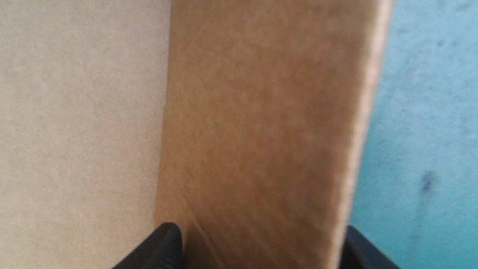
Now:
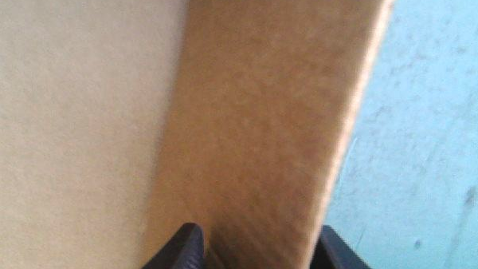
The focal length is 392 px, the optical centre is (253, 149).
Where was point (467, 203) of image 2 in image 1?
[424, 192]
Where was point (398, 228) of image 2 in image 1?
hidden
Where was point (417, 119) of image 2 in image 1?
hidden
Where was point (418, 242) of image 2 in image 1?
hidden
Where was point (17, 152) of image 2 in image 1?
out of view
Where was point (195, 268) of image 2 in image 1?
on the gripper
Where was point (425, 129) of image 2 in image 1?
hidden
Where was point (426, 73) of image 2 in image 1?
hidden
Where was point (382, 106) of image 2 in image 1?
hidden
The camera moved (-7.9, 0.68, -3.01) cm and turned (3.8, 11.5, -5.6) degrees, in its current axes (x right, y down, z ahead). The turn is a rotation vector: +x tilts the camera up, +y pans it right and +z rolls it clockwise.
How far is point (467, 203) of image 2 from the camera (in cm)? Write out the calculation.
Same point in image 1: (424, 192)
Lens distortion: small
Corrected for the turn = (424, 192) rotated by (-3.8, -11.5, 5.6) degrees = (332, 227)
Disparity in x = 332 - 467 = -135 px
Pixels from centre = 332 - 253 = 79 px
Depth = (focal length * move right - pixels from centre * move ahead) / disparity = (392 * (-7.9) - 79 * (-3.01)) / (-135) = (-3096.8 - (-237.79)) / (-135) = -2859.01 / (-135) = 21.2 cm
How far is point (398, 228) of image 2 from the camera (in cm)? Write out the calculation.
Same point in image 1: hidden, so can't triangulate
Estimated depth ≈ 21.4 cm
